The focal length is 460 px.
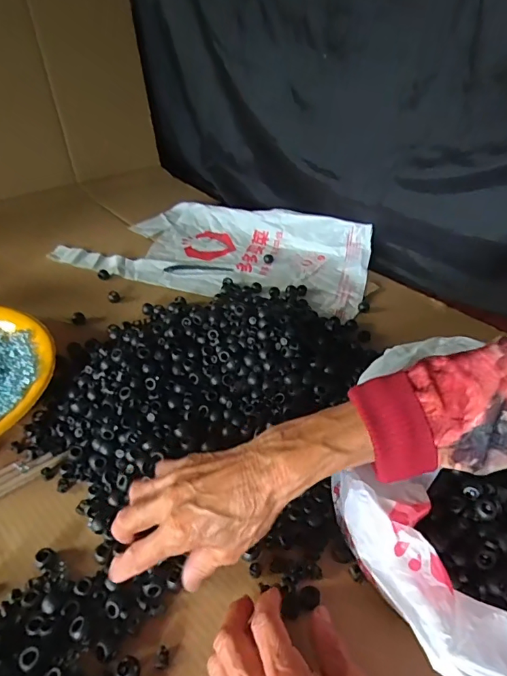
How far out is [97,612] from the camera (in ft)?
1.07

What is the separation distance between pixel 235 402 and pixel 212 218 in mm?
441

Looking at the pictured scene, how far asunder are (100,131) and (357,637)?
0.92 metres

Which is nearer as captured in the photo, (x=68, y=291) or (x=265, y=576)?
(x=265, y=576)

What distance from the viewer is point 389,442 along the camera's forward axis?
0.30m

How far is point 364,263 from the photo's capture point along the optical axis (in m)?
0.72

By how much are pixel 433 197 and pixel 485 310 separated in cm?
17.1

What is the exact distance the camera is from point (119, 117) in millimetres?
918

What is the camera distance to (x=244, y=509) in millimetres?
301

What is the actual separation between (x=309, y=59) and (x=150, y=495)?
67.6 centimetres

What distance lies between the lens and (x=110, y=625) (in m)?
0.32

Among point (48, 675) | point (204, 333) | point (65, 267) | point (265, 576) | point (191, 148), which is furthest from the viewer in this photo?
point (191, 148)

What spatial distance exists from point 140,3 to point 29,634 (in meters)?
0.98

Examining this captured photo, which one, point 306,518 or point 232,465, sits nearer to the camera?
point 232,465

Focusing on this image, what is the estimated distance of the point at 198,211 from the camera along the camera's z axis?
0.83 metres

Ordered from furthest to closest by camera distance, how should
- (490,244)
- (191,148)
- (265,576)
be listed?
(191,148), (490,244), (265,576)

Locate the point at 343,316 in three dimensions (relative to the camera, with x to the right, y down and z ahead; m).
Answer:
(0.121, -0.029, 0.627)

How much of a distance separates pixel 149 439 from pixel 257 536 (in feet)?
0.52

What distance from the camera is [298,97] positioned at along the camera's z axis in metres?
0.74

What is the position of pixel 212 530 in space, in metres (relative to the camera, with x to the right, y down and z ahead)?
(-0.027, 0.124, 0.301)

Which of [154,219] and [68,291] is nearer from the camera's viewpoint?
[68,291]

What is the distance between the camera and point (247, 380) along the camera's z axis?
0.48m

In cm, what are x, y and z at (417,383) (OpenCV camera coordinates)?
(11.0, 3.0, 31.0)
